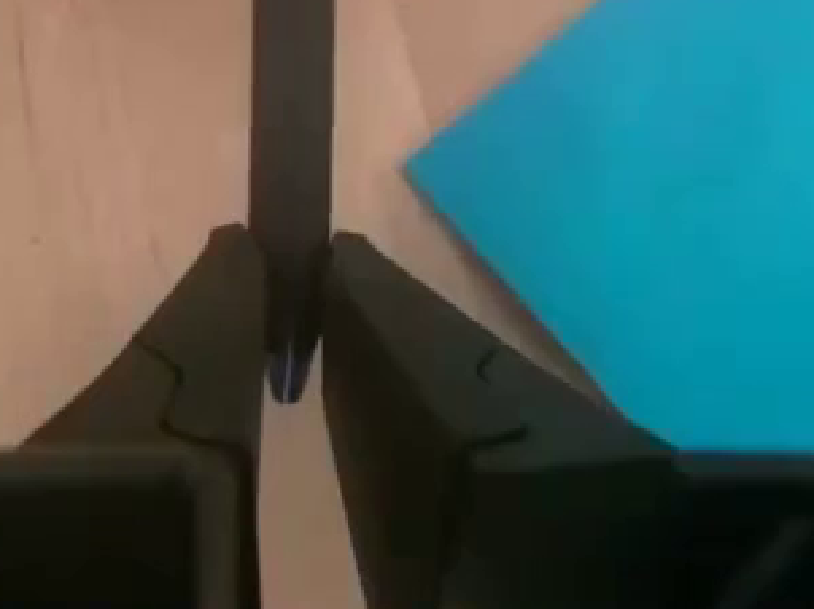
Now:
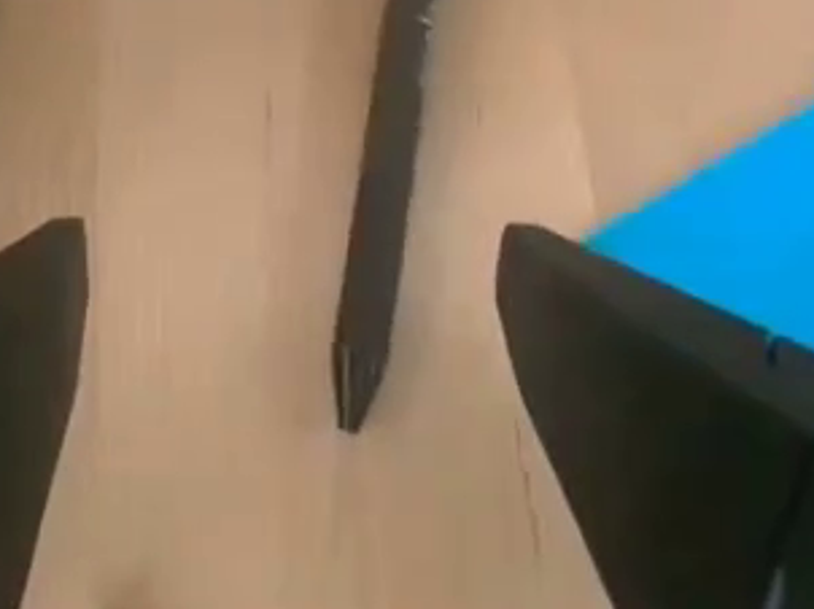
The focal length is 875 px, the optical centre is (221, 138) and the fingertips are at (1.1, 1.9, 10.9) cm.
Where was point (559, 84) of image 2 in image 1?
out of view
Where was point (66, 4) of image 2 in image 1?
out of view
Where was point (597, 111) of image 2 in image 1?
[418, 4]
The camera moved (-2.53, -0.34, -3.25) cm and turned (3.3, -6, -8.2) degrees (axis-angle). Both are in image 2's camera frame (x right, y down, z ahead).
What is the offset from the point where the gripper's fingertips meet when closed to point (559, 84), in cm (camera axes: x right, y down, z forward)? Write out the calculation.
Same point in image 1: out of view, so can't triangulate
Depth by eye ≈ 16.6 cm
Right of the camera = (x - centre x) × depth / focal length = (559 - 221) × 16.6 / 875 = 6.4 cm
Down from the camera = (y - centre y) × depth / focal length = (84 - 138) × 16.6 / 875 = -1.0 cm
From the fingertips = (right, down, depth) - fingertips = (6.4, -1.0, 16.6) - (1.1, 1.9, 10.9) = (5.3, -2.9, 5.7) cm
Would closing now pinch that exact spot? no
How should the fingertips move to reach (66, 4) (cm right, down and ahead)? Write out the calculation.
Same point in image 1: out of view, so can't triangulate
Depth by eye ≈ 19.6 cm
Right of the camera = (x - centre x) × depth / focal length = (66 - 221) × 19.6 / 875 = -3.5 cm
Down from the camera = (y - centre y) × depth / focal length = (4 - 138) × 19.6 / 875 = -3.0 cm
From the fingertips = (right, down, depth) - fingertips = (-3.5, -3.0, 19.6) - (1.1, 1.9, 10.9) = (-4.6, -4.9, 8.7) cm
Would closing now pinch that exact spot? no
